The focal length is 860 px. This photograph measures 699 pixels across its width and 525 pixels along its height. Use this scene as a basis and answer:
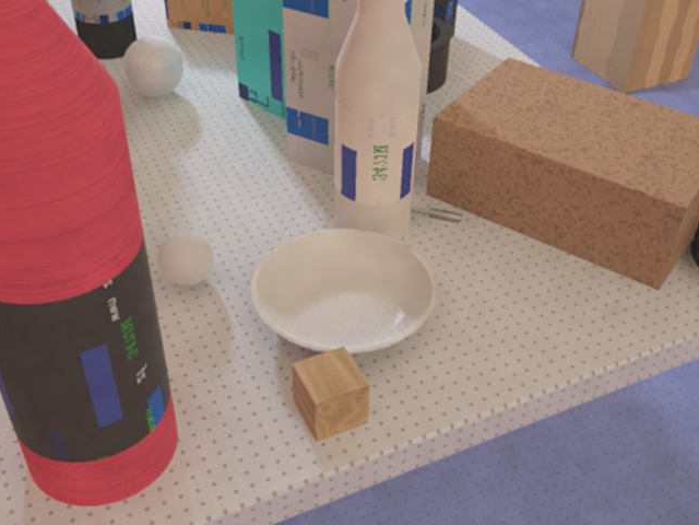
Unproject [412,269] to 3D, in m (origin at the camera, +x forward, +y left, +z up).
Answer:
(0.620, -0.045, -0.005)

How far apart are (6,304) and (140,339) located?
0.236 feet

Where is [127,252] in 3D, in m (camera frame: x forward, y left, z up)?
(0.404, 0.104, 0.005)

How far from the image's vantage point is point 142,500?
0.490 metres

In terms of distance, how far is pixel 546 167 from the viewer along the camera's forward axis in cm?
63.5

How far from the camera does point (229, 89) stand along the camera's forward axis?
853 millimetres

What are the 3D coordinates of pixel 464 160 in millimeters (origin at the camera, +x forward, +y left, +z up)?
(677, -91, 80)

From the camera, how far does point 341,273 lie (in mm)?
636

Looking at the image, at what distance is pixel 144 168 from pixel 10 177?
1.329ft

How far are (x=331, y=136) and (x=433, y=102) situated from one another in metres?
0.165

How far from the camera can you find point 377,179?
62.8 centimetres

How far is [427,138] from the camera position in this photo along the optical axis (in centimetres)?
79.0

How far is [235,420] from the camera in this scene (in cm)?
53.5

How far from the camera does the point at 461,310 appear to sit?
2.017 feet

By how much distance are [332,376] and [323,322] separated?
0.280ft

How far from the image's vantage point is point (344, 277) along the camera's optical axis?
2.079 feet
